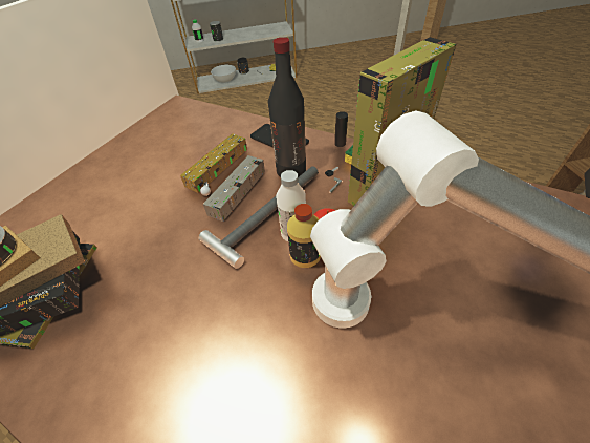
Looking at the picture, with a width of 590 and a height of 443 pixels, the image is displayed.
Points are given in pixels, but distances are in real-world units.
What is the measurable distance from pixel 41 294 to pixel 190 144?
532 millimetres

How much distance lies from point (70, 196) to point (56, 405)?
0.51 metres

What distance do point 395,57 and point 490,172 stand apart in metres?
0.30

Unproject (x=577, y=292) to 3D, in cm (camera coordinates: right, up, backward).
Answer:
(48.6, -12.2, -56.5)

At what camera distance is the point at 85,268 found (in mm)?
653

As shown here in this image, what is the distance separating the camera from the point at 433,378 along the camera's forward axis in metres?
0.48

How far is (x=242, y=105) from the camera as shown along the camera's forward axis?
2331 mm

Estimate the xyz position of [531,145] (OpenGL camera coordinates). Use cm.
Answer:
(131.8, 42.0, -185.0)

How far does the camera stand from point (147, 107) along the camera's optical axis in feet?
3.43

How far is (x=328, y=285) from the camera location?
502 millimetres

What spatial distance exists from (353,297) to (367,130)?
29.0 cm

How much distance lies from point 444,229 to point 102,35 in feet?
3.20

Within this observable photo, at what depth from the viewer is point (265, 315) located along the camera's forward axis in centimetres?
56.4

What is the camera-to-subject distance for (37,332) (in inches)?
21.69

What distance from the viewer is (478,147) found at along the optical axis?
1864mm

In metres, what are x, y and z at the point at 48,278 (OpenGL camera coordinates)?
(-0.435, -0.101, -0.560)

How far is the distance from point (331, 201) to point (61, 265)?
54.3 centimetres

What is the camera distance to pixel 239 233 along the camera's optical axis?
2.177 feet
